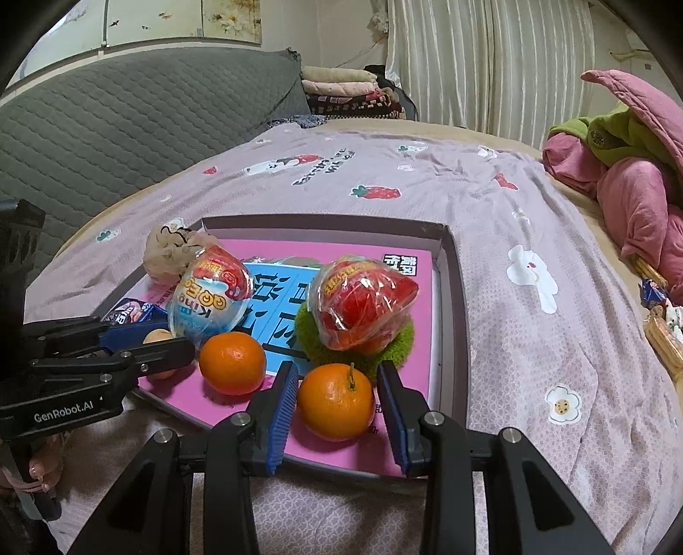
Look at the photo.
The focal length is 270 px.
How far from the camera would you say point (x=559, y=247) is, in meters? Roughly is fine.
About 0.26 meters.

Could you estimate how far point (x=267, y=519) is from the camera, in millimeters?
It's about 84 millimeters away.

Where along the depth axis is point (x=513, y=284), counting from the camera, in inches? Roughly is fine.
I'd estimate 8 inches.

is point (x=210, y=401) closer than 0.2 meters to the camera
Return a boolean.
true

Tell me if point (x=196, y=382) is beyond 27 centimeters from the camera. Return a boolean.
false

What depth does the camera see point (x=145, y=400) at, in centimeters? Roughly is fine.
Close to 13 centimeters.

